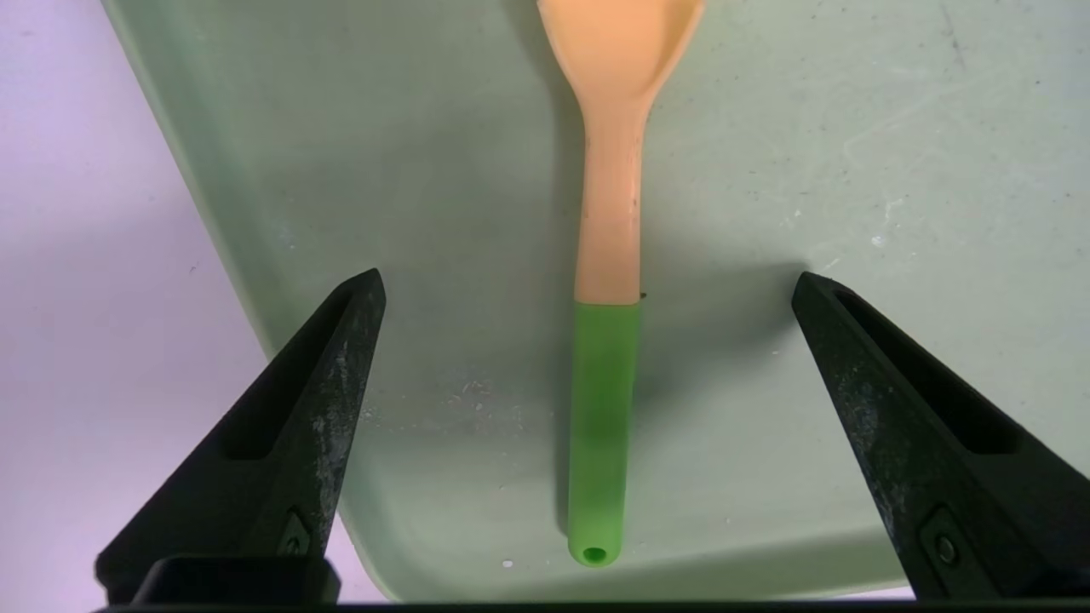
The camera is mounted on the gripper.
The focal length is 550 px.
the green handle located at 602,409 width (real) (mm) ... 14
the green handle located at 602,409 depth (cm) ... 12.7
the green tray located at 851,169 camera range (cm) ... 11.7
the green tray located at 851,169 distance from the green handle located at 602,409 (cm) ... 7.5
